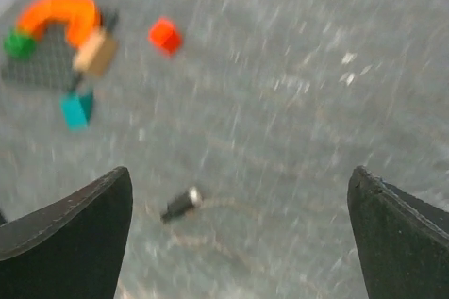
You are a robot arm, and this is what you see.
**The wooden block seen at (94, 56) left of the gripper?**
Yes

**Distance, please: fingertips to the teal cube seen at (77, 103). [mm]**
356

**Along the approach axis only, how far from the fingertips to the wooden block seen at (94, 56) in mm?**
285

